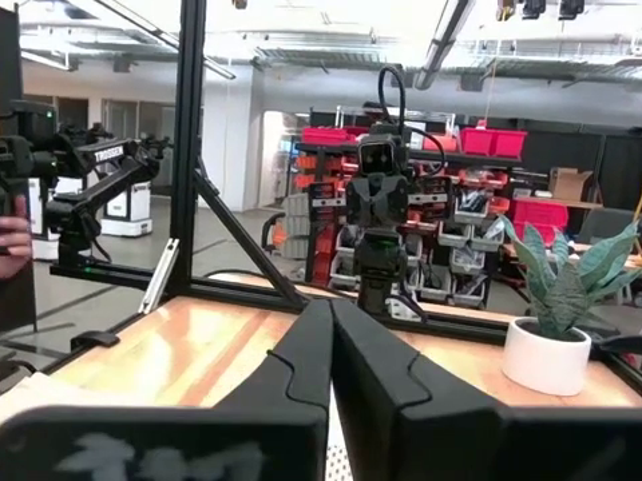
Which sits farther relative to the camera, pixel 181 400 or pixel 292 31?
pixel 292 31

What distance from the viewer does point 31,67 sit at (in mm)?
5059

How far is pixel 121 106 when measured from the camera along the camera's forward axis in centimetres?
518.7

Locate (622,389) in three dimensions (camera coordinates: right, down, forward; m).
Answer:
(0.432, 0.215, 0.651)

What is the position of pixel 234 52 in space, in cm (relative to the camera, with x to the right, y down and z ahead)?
(-112.9, -243.1, 552.1)

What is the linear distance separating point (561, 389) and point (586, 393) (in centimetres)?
4.6

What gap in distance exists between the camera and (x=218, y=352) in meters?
0.606

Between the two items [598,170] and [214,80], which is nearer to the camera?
[598,170]

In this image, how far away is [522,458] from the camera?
0.120 feet

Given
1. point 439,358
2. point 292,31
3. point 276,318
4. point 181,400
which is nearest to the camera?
point 181,400

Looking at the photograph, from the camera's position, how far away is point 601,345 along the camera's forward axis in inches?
29.23

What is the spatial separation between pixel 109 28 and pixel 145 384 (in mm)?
5856

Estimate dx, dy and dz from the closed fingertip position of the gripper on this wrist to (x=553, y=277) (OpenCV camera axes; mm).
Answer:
(314, 31, 506)

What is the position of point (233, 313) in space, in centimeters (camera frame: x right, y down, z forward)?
(-15.9, 13.1, 76.3)

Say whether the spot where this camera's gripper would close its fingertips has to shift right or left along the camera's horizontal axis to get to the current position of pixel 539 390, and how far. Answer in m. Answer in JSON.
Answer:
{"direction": "right", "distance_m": 0.295}

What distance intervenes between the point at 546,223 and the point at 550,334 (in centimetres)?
272.4

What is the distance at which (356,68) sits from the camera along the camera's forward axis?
18.520 ft

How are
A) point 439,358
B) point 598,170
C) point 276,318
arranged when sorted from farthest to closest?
point 598,170
point 276,318
point 439,358

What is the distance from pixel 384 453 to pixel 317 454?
0.033 m

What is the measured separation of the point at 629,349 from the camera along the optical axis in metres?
0.735

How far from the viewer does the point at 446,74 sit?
5.503 meters

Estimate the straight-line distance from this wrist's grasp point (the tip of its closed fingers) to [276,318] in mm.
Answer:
673

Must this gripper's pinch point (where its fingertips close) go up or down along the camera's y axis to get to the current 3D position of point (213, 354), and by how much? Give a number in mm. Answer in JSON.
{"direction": "down", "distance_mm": 141}

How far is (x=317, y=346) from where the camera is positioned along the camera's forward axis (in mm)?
77

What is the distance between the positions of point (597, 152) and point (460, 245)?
343.3cm

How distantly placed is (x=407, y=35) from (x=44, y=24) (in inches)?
171.19

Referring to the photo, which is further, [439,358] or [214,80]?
[214,80]
